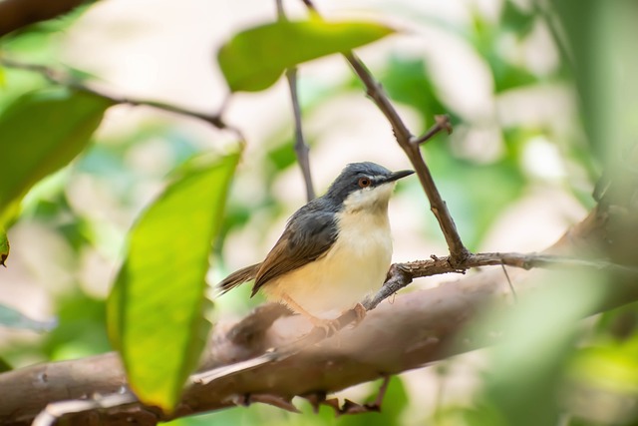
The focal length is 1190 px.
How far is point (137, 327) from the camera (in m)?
0.46
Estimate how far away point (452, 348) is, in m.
0.65
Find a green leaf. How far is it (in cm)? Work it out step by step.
Position in the image: (168, 281)
Edge pixels: (141, 399), (198, 158)
Apparent size = √((198 − 141)² + (399 − 158)²) = 248 px
True size ≈ 9.5 cm
Depth = focal length × true size / apparent size = 1190 × 9.5 / 248 = 45.6 cm
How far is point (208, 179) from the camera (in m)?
0.45
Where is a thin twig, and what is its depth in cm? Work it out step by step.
Position in the image: (415, 161)
Edge pixels: (351, 53), (465, 256)
Apparent size = √((465 − 351)² + (256 − 53)²) = 233 px
True size ≈ 8.5 cm
Depth = focal length × true size / apparent size = 1190 × 8.5 / 233 = 43.4 cm
